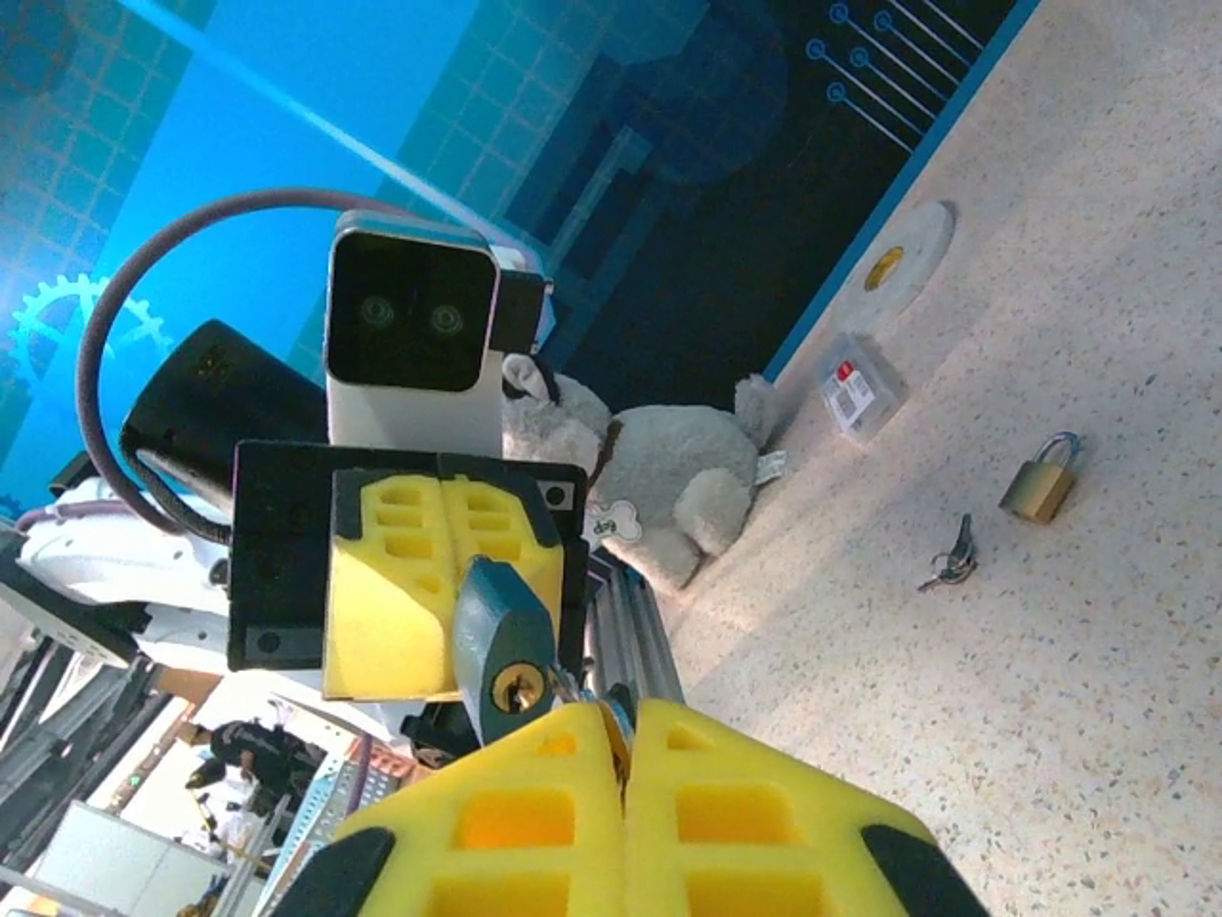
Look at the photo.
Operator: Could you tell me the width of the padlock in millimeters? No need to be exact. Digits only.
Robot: 22
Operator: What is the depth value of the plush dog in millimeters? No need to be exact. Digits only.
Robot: 578
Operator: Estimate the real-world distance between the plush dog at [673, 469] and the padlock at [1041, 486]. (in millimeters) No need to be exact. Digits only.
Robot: 295
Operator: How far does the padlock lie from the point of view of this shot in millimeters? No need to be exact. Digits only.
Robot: 318
